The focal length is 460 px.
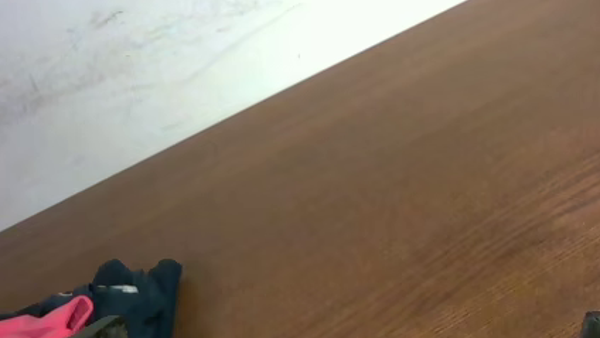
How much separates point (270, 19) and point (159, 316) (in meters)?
0.396

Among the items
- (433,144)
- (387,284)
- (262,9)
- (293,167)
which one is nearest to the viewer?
(387,284)

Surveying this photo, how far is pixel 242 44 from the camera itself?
0.596 metres

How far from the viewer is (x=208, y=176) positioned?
0.522 m

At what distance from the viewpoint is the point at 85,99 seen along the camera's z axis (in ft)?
1.905

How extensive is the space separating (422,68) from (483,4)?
0.563ft

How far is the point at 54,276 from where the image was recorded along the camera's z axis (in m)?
0.482

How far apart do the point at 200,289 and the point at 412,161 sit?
0.206 meters

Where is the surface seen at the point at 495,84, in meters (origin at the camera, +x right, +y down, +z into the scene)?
(0.196, -0.085, 0.440)

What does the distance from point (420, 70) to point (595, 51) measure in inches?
7.20

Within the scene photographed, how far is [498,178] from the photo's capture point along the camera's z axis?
338mm

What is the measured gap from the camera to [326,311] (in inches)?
12.13

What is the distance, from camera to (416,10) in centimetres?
63.3

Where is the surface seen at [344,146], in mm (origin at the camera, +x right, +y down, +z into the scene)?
(46, -23, 461)

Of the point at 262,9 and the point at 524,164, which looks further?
the point at 262,9

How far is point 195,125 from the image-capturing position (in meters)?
0.629

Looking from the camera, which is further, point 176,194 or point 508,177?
point 176,194

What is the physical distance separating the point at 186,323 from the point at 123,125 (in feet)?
1.085

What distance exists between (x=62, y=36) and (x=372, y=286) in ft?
1.478

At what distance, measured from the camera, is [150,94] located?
59.6cm

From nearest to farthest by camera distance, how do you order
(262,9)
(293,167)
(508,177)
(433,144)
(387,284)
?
1. (387,284)
2. (508,177)
3. (433,144)
4. (293,167)
5. (262,9)

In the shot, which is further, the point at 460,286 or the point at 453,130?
the point at 453,130

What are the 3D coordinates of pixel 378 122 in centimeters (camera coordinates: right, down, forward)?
(8.2, -4.8, 47.2)
